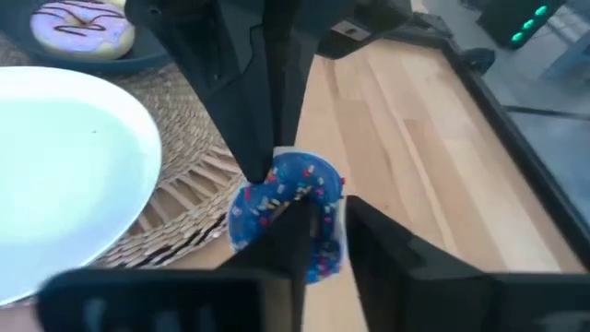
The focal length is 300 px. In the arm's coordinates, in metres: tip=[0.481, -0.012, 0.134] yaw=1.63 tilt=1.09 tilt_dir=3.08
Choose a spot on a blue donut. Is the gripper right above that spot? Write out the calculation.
Blue donut: pixel (274, 191)
Spot straight below the gripper: (323, 216)
Gap right in the picture ≈ -0.020 m
Gap up in the picture ≈ 0.004 m
Picture right, in the arm's axes = (cos(yaw), sin(yaw)) = (cos(1.63), sin(1.63)) = (-0.059, 0.998)
Picture up, in the arm's axes = (-sin(yaw), cos(yaw)) = (-0.998, -0.059)
Move = gap right · picture right + gap up · picture up = -0.020 · (-0.059, 0.998) + 0.004 · (-0.998, -0.059) = (-0.003, -0.020) m
Target = tip + move = (0.481, -0.012) + (-0.003, -0.020) = (0.478, -0.032) m
Length of the move = √((-0.003)² + (-0.020)²) = 0.02022 m
Lined up (within 0.02 m)? 0.02022 ≥ 0.02, so no
